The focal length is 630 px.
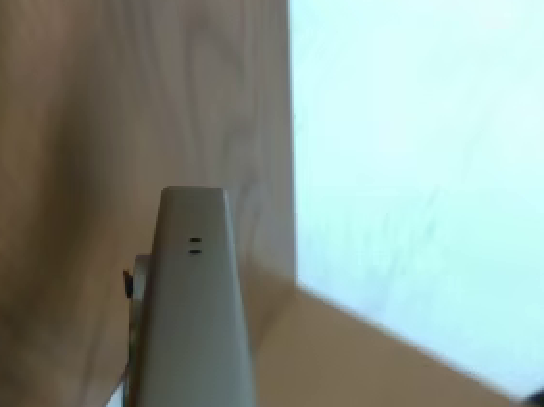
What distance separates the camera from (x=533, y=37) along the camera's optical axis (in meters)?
0.400

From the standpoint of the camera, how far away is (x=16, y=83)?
0.251 meters

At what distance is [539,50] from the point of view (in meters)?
0.405

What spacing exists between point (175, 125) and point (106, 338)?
171 mm

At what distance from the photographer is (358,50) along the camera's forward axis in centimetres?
48.8

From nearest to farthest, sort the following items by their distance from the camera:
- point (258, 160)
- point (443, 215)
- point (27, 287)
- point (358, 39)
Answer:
point (27, 287) → point (358, 39) → point (258, 160) → point (443, 215)

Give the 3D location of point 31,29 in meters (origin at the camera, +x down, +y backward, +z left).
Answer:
(-0.070, -0.246, 0.097)

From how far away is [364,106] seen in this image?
54.1cm

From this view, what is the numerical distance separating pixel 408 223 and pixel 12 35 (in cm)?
49.8

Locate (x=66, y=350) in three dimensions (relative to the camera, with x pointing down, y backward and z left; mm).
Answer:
(99, -399, 138)

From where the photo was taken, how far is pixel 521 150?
488mm

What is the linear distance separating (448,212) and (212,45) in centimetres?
31.1

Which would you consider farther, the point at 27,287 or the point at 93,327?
the point at 93,327

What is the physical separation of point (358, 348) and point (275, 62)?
58.3cm

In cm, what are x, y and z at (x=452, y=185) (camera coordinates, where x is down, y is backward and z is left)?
(-1.4, -57.0, -15.2)

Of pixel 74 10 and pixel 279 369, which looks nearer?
pixel 74 10

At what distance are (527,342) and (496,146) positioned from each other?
0.349 metres

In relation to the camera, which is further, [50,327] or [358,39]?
[358,39]

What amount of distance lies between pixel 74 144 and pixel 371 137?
0.325 meters

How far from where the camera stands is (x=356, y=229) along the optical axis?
0.746 metres

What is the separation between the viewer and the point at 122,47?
1.012ft

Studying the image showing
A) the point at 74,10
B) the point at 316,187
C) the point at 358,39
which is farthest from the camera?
the point at 316,187

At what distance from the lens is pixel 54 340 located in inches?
14.95
